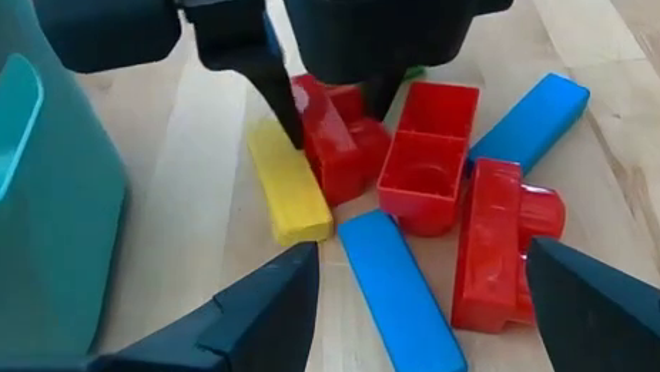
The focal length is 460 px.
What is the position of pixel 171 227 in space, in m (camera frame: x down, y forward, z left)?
(0.020, 0.236, 0.077)

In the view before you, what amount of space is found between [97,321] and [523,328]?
0.586 feet

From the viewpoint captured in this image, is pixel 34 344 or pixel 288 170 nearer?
pixel 34 344

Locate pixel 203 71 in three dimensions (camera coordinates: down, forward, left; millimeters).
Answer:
(-73, 306, 81)

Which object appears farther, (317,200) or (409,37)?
(317,200)

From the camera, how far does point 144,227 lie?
0.785 ft

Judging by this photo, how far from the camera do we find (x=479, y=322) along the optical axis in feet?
0.556

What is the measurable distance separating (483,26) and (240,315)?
27.0 cm

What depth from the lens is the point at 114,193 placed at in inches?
9.23

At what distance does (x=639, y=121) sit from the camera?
0.220 metres

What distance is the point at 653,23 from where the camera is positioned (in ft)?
0.854

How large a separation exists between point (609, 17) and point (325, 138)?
20.2cm

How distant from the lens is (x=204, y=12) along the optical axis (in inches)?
6.17

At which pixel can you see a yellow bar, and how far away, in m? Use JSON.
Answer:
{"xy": [288, 184], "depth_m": 0.221}

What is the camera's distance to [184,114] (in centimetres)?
28.4

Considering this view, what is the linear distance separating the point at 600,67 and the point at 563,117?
0.062 m

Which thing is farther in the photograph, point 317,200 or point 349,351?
point 317,200

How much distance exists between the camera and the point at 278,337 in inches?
3.09

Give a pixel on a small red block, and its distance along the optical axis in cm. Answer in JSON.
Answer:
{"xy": [335, 148], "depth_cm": 20.8}

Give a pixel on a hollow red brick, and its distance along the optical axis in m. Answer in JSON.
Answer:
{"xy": [429, 141], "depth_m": 0.189}
